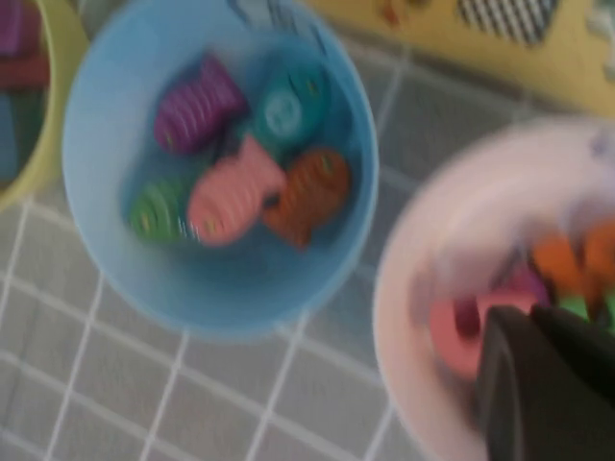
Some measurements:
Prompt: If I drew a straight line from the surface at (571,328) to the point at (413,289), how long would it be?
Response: 5 inches

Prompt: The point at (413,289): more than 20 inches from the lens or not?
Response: nope

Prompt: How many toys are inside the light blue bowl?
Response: There are five toys in the light blue bowl.

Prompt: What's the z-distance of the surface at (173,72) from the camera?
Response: 10 inches

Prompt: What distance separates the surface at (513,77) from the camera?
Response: 9 inches

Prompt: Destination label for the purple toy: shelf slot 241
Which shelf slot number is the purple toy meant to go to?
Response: The purple toy should go to shelf slot 241.

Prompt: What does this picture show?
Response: It shows a blurry view from above of colourful toys in round bowls on a grey surface with a grid of pale lines, with part of a dark gripper at the lower right.

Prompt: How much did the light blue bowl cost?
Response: I can't tell the bowl's price from the photo.

